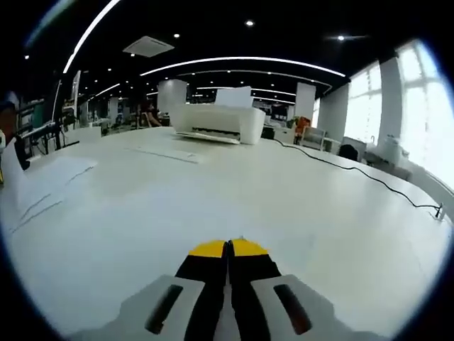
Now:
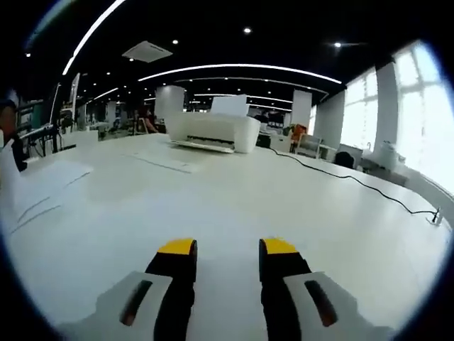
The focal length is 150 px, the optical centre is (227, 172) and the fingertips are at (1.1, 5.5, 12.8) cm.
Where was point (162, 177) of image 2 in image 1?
[166, 168]
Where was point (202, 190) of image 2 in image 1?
[208, 180]
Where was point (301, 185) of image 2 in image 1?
[306, 176]
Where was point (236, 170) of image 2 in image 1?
[242, 161]
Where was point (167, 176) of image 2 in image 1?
[172, 167]
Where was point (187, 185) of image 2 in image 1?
[193, 176]
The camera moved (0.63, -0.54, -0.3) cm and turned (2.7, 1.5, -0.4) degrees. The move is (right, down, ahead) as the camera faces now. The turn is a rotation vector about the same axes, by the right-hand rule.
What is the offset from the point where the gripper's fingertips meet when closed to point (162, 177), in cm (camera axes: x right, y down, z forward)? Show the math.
Match in image 1: (166, 168)
Lens distortion: small
With the camera's turn undone = (166, 168) rotated by (-2.7, -1.5, 0.4) degrees = (161, 175)
Disparity in y = 175 - 177 = -2 px, too small to triangulate
Depth by eye ≈ 27.8 cm
Right of the camera ≈ -13.0 cm
Down from the camera ≈ 1.0 cm
Offset = (right, down, depth) - fingertips = (-13.0, 1.0, 27.8) - (1.1, 5.5, 12.8) = (-14.1, -4.5, 15.0) cm
Is that point where the fingertips would close? no
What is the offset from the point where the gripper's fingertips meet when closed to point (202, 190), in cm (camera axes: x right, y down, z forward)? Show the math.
Match in image 1: (208, 180)
Lens distortion: small
With the camera's turn undone = (208, 180) rotated by (-2.7, -1.5, 0.4) degrees = (204, 187)
Disparity in y = 187 - 190 = -3 px, too small to triangulate
Depth by eye ≈ 24.9 cm
Right of the camera = (x - centre x) · depth / focal length = (202 - 227) · 24.9 / 150 = -4.2 cm
Down from the camera = (y - centre y) · depth / focal length = (190 - 172) · 24.9 / 150 = 3.0 cm
Offset = (right, down, depth) - fingertips = (-4.2, 3.0, 24.9) - (1.1, 5.5, 12.8) = (-5.3, -2.5, 12.1) cm
Is that point where the fingertips would close? no
